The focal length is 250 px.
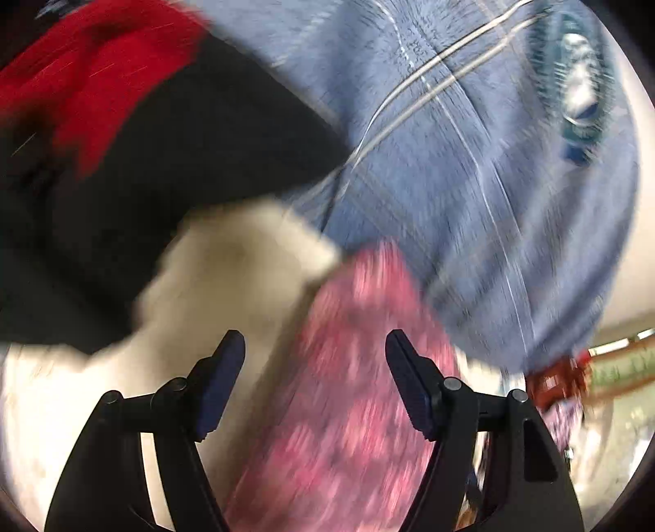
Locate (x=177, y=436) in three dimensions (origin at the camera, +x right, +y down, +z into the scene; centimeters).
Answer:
(-3.6, 4.4, 4.7)

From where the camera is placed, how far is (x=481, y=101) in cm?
9.7

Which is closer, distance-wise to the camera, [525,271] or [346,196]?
[346,196]

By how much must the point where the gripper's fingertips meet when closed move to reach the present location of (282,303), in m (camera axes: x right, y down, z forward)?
(-0.026, -0.007, 0.063)

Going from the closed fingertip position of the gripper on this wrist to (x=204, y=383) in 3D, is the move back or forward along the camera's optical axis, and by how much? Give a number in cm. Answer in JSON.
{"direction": "back", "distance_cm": 5.9}

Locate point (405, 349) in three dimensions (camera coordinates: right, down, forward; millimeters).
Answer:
(36, 33, 95)

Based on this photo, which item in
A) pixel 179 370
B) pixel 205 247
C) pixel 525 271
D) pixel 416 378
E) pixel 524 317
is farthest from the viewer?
pixel 524 317

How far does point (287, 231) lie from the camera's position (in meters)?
0.195

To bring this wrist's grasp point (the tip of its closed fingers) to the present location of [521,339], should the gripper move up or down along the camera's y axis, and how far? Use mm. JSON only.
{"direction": "down", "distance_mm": 82}

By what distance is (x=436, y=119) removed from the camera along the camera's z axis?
0.111 metres

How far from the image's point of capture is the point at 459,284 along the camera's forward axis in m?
0.216

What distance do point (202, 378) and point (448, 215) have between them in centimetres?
17.5

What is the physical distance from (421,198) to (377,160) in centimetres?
4.1

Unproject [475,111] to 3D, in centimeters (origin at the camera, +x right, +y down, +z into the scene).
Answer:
(9.1, -9.0, 10.2)

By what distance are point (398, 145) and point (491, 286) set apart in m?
0.186

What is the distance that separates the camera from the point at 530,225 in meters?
0.156

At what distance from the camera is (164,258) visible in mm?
148

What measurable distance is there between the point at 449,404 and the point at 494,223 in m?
0.159

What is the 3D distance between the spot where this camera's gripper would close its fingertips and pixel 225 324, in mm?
73

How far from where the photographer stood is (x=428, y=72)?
9.1 cm

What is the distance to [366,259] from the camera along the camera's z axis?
19.7cm

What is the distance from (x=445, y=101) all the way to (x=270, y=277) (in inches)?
6.65

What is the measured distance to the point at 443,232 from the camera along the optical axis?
172 millimetres

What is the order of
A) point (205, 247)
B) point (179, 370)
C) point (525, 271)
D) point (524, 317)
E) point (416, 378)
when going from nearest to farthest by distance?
point (416, 378) < point (179, 370) < point (205, 247) < point (525, 271) < point (524, 317)

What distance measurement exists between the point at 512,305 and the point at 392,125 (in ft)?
0.872

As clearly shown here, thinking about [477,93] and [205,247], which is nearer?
[477,93]
